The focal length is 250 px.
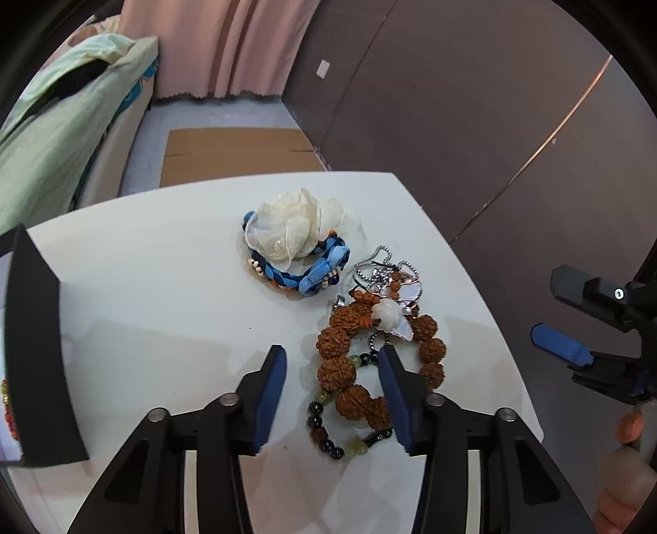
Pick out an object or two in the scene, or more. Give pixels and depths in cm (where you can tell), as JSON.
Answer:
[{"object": "black box wall", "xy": [37, 349]}, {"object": "white table", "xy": [164, 288], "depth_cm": 12.6}, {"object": "cream fabric flower", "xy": [296, 242], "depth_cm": 15.0}, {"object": "brown knobbly-bead bracelet", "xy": [341, 370]}]

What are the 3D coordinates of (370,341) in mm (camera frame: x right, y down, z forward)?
(26, 36, 158)

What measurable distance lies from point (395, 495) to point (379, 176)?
0.964 feet

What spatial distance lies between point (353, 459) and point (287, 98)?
1.650 metres

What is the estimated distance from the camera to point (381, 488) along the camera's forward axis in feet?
0.364

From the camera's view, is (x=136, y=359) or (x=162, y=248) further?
(x=162, y=248)

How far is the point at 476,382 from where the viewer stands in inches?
6.73

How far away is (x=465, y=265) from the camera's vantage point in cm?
56.2

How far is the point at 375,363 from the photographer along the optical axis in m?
0.151

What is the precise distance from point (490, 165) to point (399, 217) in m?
0.414

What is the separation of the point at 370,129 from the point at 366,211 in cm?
70.2

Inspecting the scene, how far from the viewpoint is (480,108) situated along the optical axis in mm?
409

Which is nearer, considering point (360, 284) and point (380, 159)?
point (360, 284)

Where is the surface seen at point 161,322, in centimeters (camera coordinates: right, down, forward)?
(-9.3, 2.0, 11.6)

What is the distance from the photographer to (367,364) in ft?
0.488

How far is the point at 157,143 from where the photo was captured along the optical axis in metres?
0.755

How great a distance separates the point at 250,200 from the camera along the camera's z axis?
18.2cm

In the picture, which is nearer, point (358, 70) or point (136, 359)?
point (136, 359)
